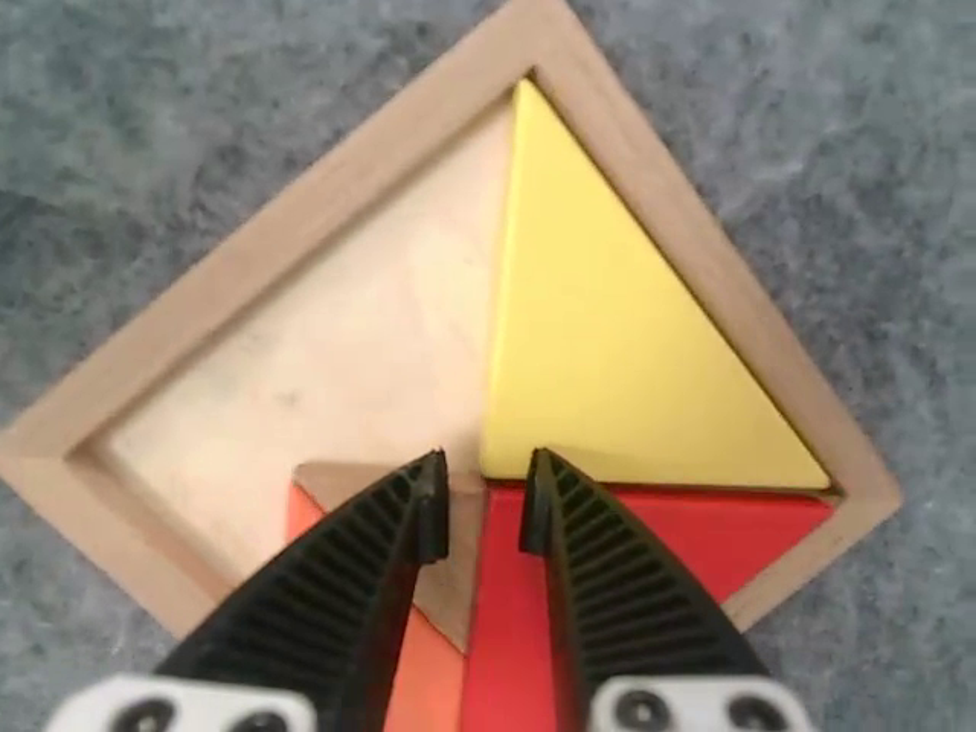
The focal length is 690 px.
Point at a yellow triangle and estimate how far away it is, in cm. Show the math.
Pixel: (615, 372)
Edge pixels: (485, 425), (679, 280)
Span in pixels = sqrt((679 - 485)^2 + (425 - 280)^2) = 242 px
Physical span ≈ 4.5 cm
Depth = focal length * physical span / span in pixels = 690 * 4.5 / 242 = 12.8 cm
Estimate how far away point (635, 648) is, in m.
0.083
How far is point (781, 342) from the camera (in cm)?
13.2
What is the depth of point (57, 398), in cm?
12.0
